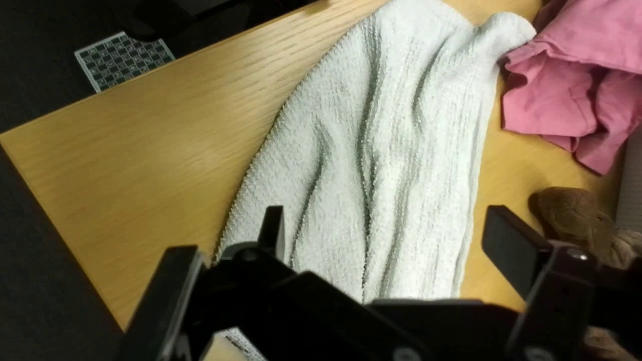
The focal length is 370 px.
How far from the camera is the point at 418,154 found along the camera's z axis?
31.7cm

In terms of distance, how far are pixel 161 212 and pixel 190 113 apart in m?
0.076

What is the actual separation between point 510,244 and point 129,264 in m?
0.241

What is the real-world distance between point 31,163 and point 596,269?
0.303 metres

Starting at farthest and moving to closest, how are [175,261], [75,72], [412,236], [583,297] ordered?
1. [75,72]
2. [412,236]
3. [175,261]
4. [583,297]

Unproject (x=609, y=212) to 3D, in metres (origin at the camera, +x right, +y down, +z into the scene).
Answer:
(0.322, 0.035, 0.413)

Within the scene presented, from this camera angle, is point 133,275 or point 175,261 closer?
point 175,261

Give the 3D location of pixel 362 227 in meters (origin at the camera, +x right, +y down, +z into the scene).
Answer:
(0.034, 0.038, 0.307)

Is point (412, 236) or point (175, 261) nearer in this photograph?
point (175, 261)

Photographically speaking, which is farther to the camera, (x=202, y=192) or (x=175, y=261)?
(x=202, y=192)

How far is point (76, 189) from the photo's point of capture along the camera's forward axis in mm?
249

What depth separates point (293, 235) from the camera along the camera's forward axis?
0.956ft

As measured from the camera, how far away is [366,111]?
12.14 inches

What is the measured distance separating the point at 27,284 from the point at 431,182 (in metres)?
1.062

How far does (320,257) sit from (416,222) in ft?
0.299

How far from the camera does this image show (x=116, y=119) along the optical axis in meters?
0.258

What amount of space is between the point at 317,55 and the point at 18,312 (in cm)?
105.8

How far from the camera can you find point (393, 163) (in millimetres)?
315

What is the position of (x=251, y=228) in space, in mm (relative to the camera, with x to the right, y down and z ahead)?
(-52, 35, 274)

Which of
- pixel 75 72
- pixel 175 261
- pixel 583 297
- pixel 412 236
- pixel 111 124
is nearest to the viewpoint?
pixel 583 297

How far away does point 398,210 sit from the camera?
0.316 meters

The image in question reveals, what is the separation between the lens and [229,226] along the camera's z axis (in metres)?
0.272

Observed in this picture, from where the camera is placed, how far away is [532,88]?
361 millimetres
